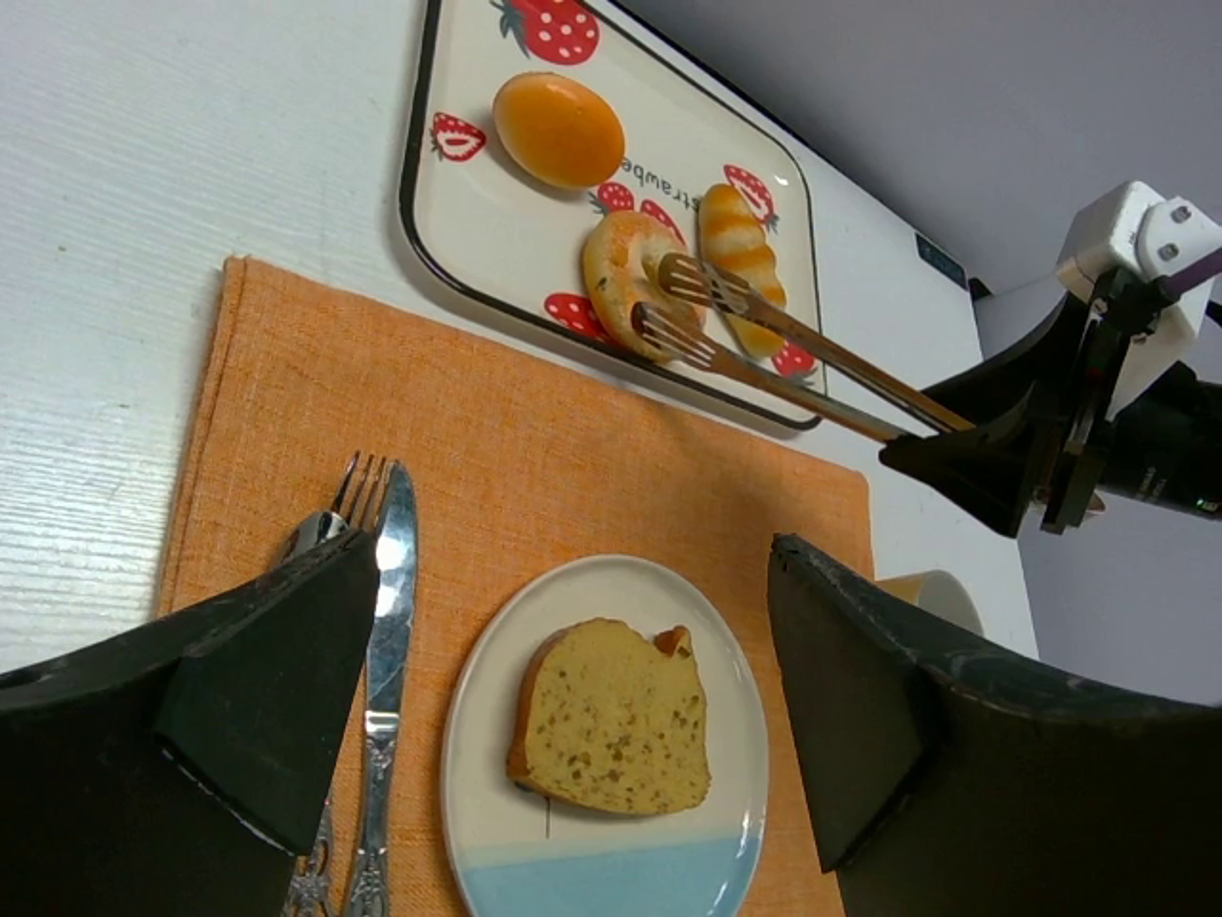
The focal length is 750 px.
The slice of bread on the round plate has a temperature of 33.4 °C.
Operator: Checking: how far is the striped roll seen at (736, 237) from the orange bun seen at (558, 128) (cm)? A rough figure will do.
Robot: Straight line: 16 cm.
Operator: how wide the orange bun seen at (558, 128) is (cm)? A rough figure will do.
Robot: 8 cm wide.
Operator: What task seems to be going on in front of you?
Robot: Another gripper is using wooden tongs to pick up bread from a tray while a place setting is laid out.
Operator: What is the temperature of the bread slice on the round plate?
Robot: 33.4 °C
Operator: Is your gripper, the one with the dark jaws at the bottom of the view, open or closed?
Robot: It is open
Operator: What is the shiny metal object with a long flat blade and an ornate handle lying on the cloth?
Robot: A table knife
